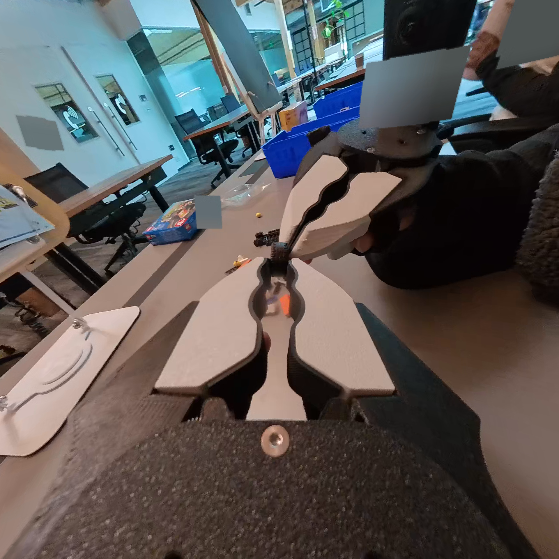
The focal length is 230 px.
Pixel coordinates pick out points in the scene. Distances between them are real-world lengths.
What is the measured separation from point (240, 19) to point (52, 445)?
141.6 cm

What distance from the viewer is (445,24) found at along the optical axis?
12.3 centimetres

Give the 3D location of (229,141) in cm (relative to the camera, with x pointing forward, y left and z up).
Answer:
(336.2, 71.2, 197.2)

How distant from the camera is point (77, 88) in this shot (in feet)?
13.09

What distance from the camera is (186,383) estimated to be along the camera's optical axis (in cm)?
6.4

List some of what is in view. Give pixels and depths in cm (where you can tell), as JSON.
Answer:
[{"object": "blue lego box", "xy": [171, 225], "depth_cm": 59.2}, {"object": "clear bag", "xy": [244, 192]}, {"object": "small black lego wheel", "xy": [279, 251], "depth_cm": 13.5}, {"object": "grey table", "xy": [428, 326], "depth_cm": 23.3}]

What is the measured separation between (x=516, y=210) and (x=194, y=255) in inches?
20.19

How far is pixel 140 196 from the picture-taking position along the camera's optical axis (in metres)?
4.86

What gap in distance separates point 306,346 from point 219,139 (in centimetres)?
484.8

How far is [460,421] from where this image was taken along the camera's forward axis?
57 millimetres

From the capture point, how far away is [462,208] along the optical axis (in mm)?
238

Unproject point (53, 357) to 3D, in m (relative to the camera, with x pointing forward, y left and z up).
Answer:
(0.390, 0.376, -0.130)

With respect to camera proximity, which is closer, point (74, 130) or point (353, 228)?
point (353, 228)

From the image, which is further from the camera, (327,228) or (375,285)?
(375,285)

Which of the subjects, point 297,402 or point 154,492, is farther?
point 297,402

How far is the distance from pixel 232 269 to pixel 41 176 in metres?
2.73

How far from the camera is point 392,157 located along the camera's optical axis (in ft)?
0.53

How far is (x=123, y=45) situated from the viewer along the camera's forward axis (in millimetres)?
4699
